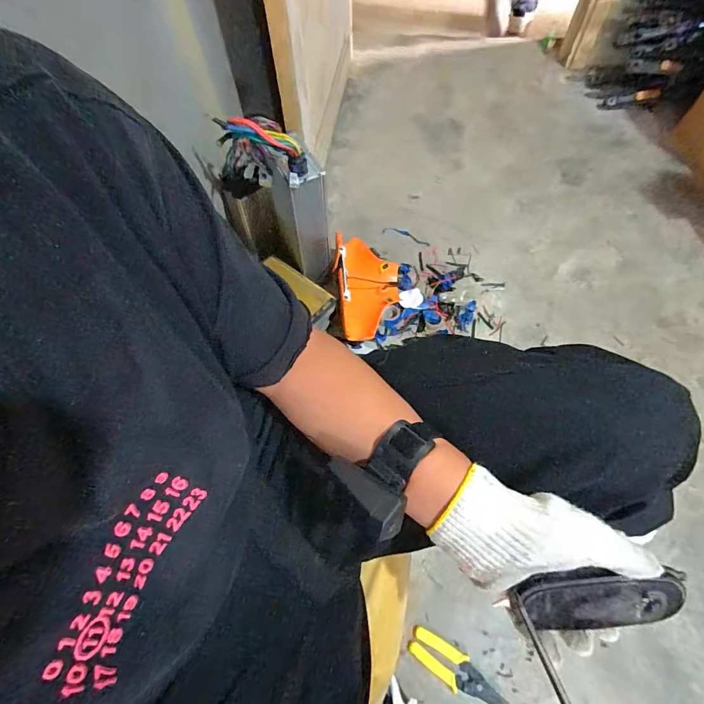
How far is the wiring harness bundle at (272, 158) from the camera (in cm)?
71.4
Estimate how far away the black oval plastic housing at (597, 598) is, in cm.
31.6
